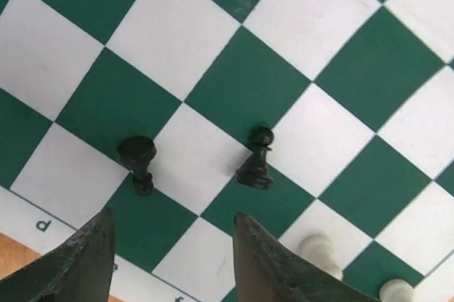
Of the board at (391, 39) and the black pawn at (135, 149), the one with less distance to the fingertips is the black pawn.
